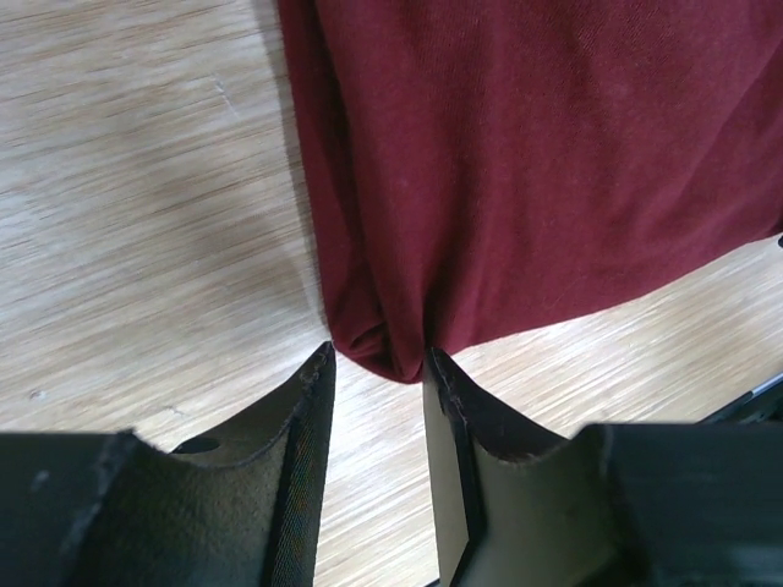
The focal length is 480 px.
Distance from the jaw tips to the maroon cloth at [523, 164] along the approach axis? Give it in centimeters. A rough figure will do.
Approximately 5 centimeters.
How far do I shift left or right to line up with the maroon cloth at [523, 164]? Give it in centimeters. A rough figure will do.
Right: 4 centimeters.
